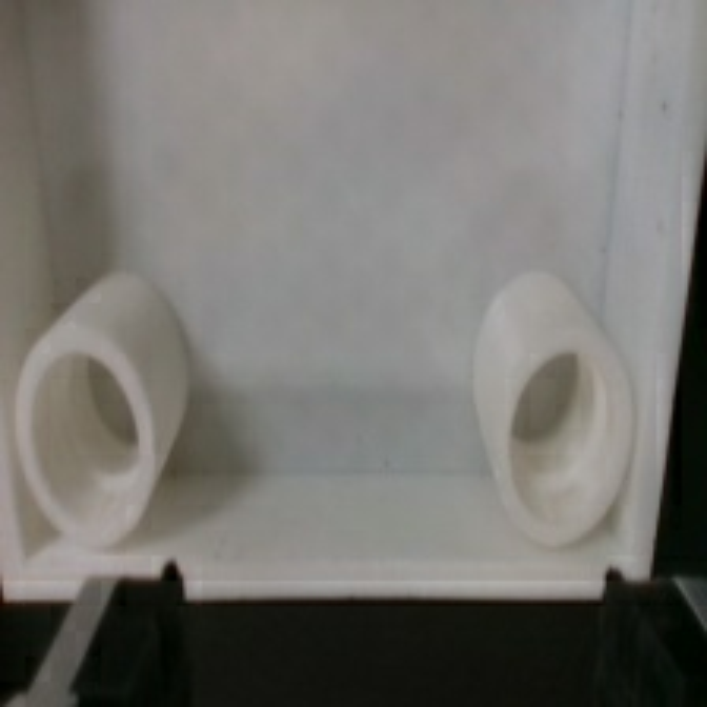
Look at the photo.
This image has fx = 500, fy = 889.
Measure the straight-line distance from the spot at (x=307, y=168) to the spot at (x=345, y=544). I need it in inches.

2.2 in

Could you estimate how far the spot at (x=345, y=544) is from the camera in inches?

5.1 in

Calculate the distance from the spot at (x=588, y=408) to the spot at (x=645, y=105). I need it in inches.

1.7 in

